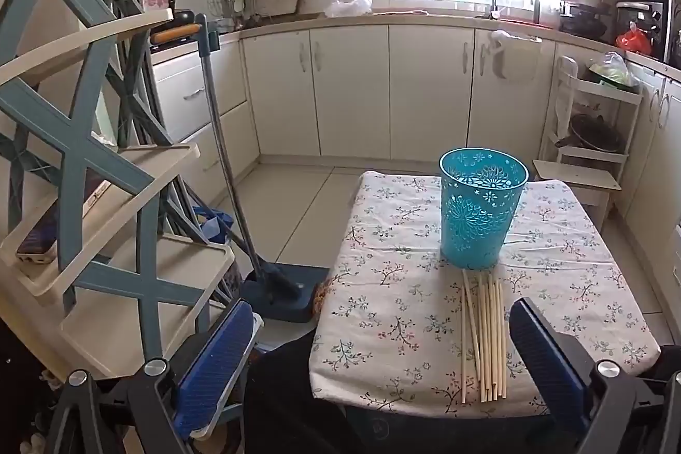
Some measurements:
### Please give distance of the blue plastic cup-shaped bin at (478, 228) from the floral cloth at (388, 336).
19.2 centimeters

